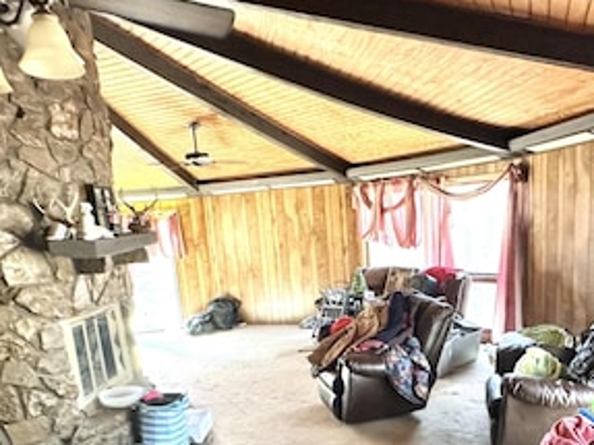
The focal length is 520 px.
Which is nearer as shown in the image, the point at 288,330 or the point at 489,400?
the point at 489,400

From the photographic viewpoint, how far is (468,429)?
11.6 ft

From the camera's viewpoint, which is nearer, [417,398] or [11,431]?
[11,431]

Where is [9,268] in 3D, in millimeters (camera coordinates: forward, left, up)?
(2850, 1468, -278)

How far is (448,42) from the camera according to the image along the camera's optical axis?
8.86 ft

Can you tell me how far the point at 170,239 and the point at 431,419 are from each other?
6025 millimetres

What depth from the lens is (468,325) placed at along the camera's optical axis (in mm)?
5116

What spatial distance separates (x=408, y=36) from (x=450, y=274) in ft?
11.4

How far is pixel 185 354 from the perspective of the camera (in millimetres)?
6613

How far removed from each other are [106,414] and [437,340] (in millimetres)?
2627

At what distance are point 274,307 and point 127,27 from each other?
4.95m

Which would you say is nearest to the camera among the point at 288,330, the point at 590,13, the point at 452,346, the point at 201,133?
the point at 590,13

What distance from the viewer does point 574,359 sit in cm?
337

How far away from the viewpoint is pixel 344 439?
359 centimetres

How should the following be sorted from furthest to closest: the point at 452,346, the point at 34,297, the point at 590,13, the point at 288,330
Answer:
the point at 288,330, the point at 452,346, the point at 34,297, the point at 590,13

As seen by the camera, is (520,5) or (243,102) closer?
(520,5)

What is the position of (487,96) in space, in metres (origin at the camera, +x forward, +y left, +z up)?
(4.05, -1.45, 0.89)

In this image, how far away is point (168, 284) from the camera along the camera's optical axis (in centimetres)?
910

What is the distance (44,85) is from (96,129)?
0.41m

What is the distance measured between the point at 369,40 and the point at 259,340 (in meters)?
4.69

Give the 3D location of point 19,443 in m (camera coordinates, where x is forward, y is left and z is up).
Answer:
(2.79, 1.50, -1.22)

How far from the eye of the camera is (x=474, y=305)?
20.2 ft

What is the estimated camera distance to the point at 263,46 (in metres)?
4.03
